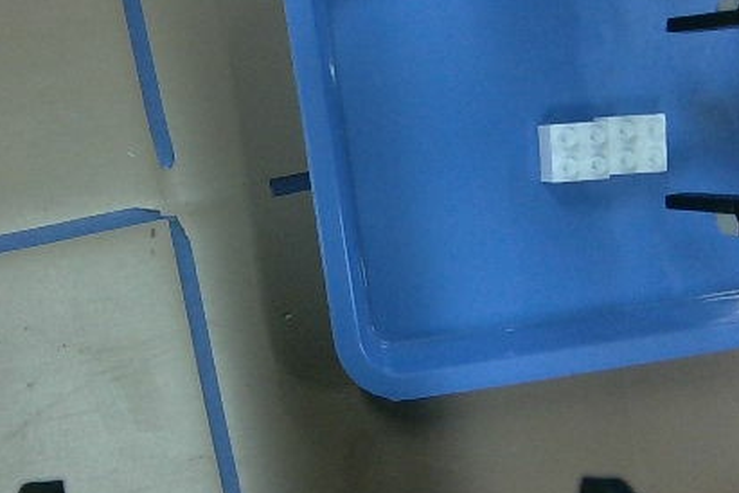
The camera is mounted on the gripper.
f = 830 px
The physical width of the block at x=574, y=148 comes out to 4 cm.
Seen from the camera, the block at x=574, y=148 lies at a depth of 46 cm.
